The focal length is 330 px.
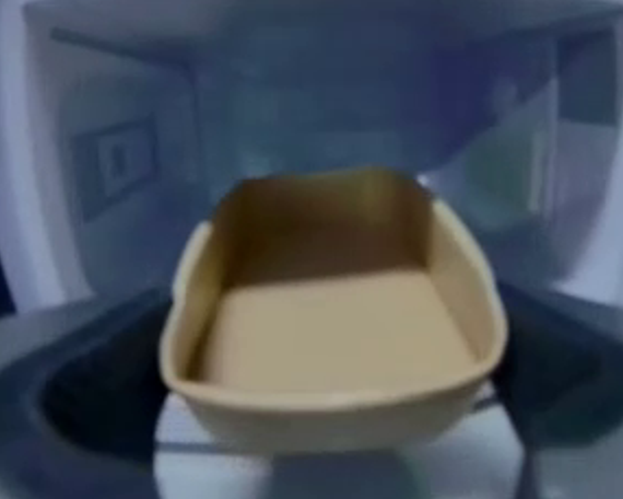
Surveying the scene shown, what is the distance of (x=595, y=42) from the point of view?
120mm

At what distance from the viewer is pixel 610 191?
0.148 m

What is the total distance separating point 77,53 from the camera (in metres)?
0.121

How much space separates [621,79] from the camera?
4.49 inches

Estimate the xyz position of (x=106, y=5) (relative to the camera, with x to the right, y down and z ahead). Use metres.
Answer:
(-0.081, -0.085, 0.090)

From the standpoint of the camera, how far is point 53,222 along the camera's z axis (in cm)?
12.5

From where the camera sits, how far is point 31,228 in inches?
4.46

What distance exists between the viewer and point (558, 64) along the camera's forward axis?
6.11 inches

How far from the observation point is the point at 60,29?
0.101 m

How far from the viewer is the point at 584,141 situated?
0.511ft
